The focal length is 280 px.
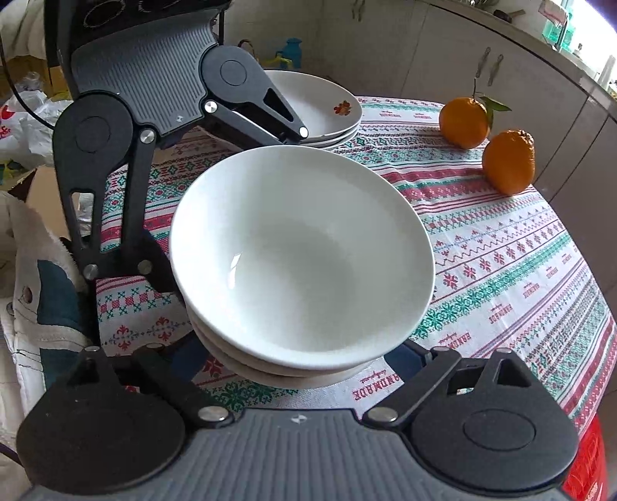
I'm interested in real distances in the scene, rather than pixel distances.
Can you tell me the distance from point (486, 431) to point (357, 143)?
0.33 meters

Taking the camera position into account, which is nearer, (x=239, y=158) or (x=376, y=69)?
(x=239, y=158)

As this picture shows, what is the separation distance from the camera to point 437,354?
92 mm

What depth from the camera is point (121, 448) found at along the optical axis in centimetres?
3.9

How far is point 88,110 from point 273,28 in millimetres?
1815

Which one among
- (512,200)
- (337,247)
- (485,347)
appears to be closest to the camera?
(337,247)

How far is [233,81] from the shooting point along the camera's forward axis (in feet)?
0.45

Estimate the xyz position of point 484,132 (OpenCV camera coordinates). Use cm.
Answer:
(27.0, -19.2, 32.1)

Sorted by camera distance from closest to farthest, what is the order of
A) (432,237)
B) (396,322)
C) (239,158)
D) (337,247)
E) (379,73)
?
(396,322) < (239,158) < (337,247) < (432,237) < (379,73)

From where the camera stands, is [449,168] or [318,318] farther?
[449,168]

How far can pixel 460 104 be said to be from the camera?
0.32m

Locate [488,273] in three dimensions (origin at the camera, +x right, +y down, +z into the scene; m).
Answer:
(0.185, 0.008, 0.237)

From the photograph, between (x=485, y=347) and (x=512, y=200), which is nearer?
(x=485, y=347)

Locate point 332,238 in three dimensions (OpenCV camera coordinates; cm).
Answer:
(1.8, -1.4, 15.0)

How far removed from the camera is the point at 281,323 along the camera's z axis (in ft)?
0.43

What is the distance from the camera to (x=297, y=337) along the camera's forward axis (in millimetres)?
127

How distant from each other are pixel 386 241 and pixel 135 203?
0.395 ft

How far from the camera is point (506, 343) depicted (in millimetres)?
196

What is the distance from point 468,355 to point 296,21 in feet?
6.33

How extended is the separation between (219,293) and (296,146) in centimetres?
7.9

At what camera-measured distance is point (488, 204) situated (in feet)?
0.97

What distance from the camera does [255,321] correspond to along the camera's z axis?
12.9 cm
